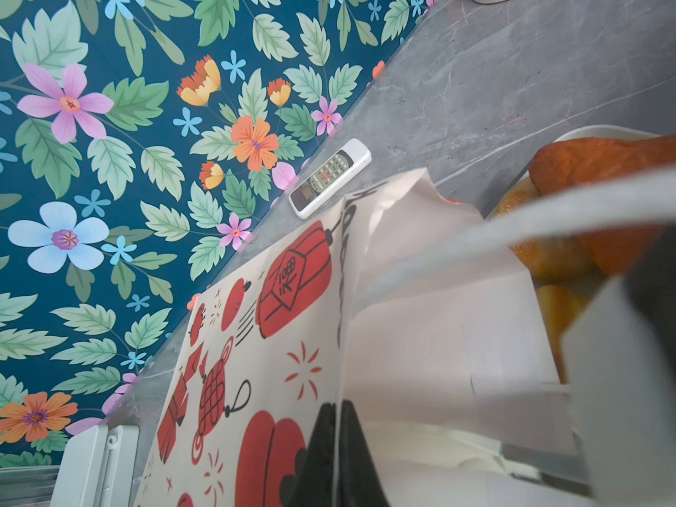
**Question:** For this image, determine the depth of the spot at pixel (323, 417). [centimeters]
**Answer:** 8.0 cm, roughly.

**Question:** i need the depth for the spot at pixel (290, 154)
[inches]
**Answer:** Somewhere near 19.0 in.

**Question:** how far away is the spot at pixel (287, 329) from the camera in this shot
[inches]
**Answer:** Looks like 5.2 in.

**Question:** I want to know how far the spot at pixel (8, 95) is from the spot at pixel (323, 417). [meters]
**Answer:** Estimated: 0.419 m.

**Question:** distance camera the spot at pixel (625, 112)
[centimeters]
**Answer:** The spot at pixel (625, 112) sits about 26.6 cm away.

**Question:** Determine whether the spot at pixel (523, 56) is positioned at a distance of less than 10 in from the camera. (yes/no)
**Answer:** No.

